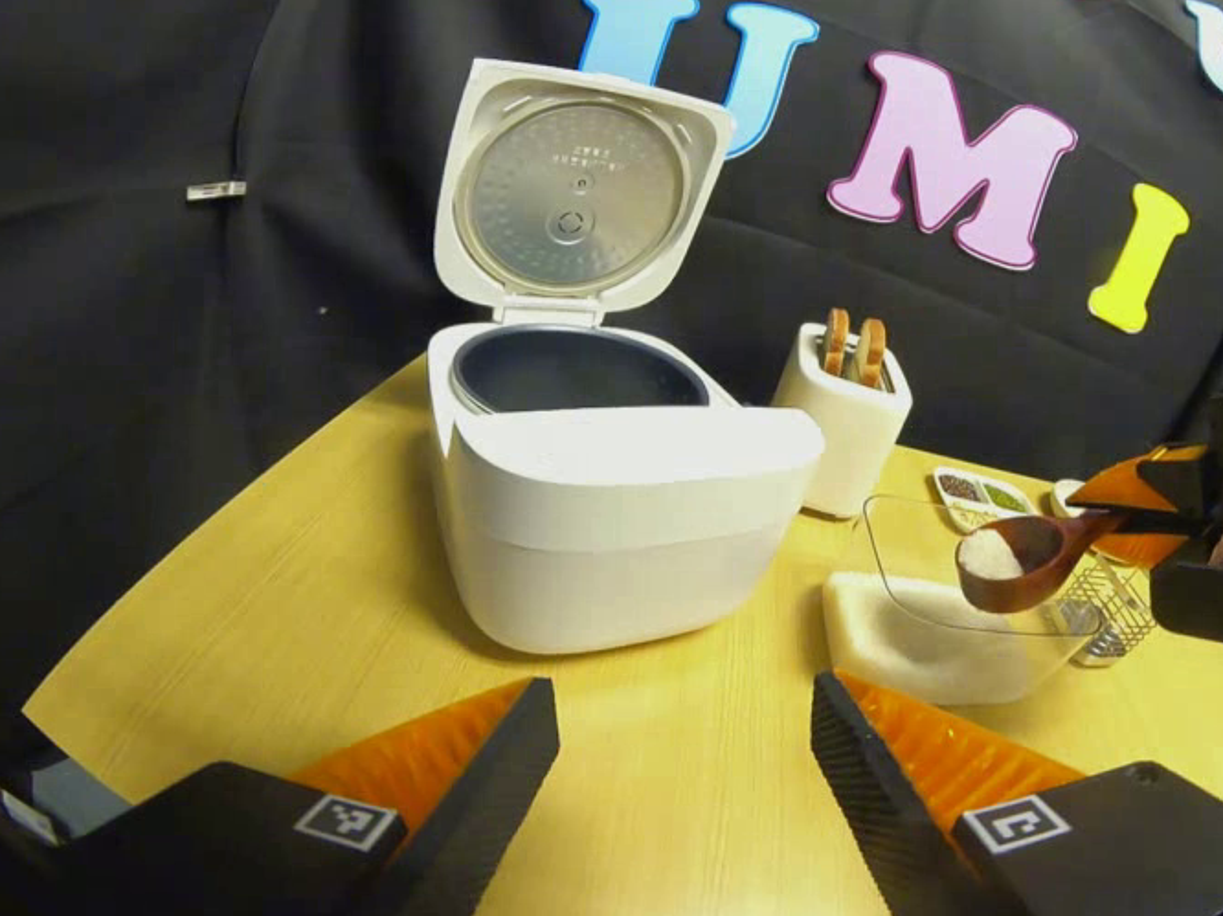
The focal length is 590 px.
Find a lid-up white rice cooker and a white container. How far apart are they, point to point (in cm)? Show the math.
Lid-up white rice cooker: pixel (621, 485), depth: about 28.5 cm
White container: pixel (858, 412), depth: about 54.1 cm
Difference across the image: about 20.4 cm
Depth difference = 54.1 - 28.5 = 25.6 cm
Straight-line distance = sqrt(difference across the image^2 + depth difference^2) = sqrt(20.4^2 + 25.6^2) = 32.7 cm
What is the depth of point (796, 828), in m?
0.265
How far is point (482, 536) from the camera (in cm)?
29.5
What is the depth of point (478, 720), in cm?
11.9
